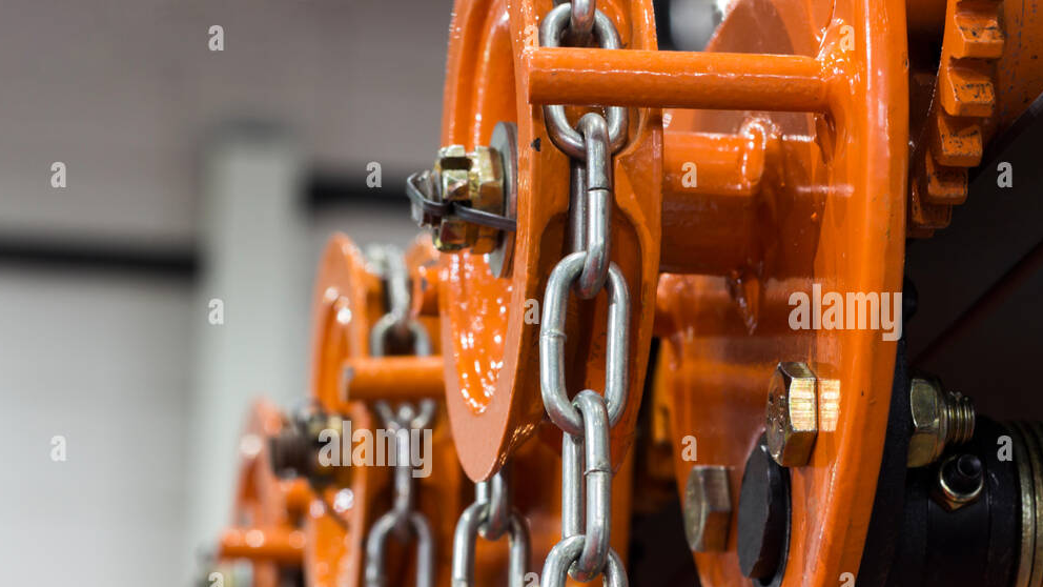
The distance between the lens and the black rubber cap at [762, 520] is 46.4 cm.
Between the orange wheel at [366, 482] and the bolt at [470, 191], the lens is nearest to the bolt.
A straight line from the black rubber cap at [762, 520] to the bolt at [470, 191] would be 8.4 cm long.
